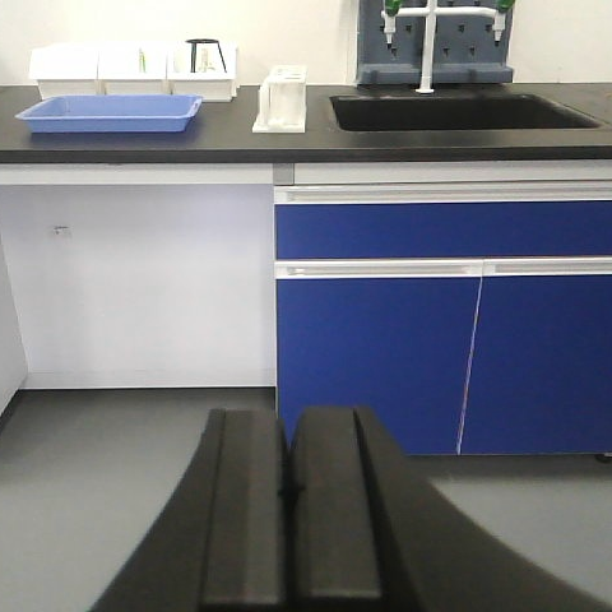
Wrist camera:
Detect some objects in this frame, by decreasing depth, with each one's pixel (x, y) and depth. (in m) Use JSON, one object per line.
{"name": "black sink", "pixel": [497, 111], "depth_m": 1.547}
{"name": "white plastic container", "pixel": [124, 68], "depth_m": 1.544}
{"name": "white plastic container", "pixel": [58, 69], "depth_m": 1.485}
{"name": "white plastic container", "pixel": [214, 75], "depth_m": 1.454}
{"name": "blue plastic tray", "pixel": [120, 112], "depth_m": 1.376}
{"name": "blue cabinet", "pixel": [399, 348], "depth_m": 1.254}
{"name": "white plastic container", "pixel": [282, 96], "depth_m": 1.176}

